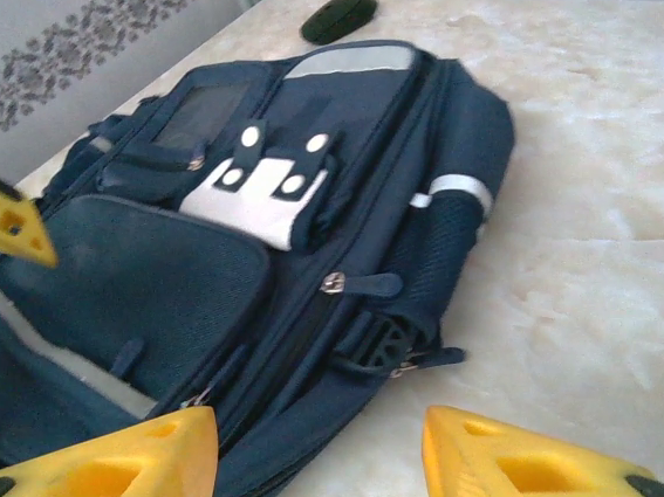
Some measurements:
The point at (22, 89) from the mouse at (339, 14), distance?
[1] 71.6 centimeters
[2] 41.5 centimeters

[2]

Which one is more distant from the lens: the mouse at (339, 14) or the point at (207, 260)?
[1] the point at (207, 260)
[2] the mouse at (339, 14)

[2]

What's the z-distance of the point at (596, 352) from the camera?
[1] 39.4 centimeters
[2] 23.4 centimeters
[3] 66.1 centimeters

[2]

